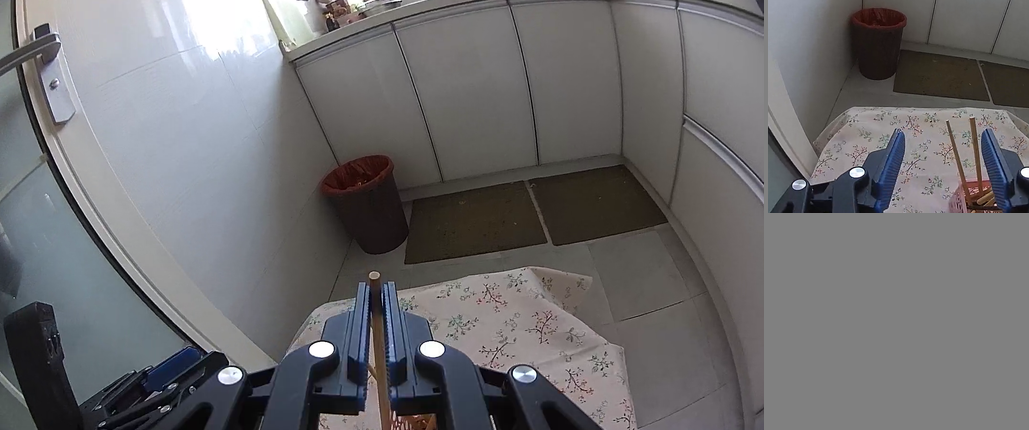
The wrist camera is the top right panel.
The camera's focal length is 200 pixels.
**Question:** I want to know how far point (958,49) is from the camera. Answer in inches. Round it. Format: JSON
**Answer:** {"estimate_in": 45}

**Question:** I want to know how far point (877,209) is from the camera. Answer in inches. Round it. Format: JSON
**Answer:** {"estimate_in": 3}

**Question:** I want to know how far point (927,155) is from the camera. Answer in inches. Round it. Format: JSON
**Answer:** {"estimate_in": 18}

**Question:** I want to know how far point (964,10) is from the camera. Answer in inches. Round it. Format: JSON
**Answer:** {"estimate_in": 38}

**Question:** I want to know how far point (775,95) is from the camera. Answer in inches. Round it. Format: JSON
**Answer:** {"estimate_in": 11}

**Question:** I want to know how far point (921,50) is from the camera. Answer in inches. Round it. Format: JSON
**Answer:** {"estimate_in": 47}

**Question:** How far off is point (1010,7) from whoever took this picture, in inches? Round it. Format: JSON
**Answer:** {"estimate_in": 35}

